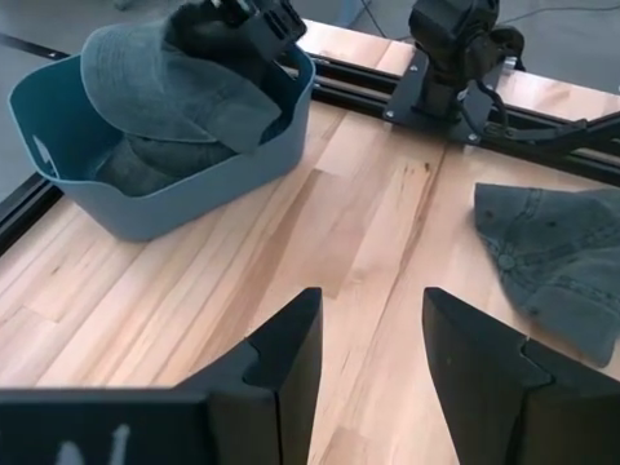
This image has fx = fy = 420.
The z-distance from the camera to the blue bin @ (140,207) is 398mm.
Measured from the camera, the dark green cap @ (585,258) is 374mm away.
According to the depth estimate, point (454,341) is 80mm from the camera.
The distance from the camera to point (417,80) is 555mm.
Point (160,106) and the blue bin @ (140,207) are 95mm apart.
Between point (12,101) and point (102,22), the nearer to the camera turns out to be point (12,101).
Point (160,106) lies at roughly 393mm from the camera.
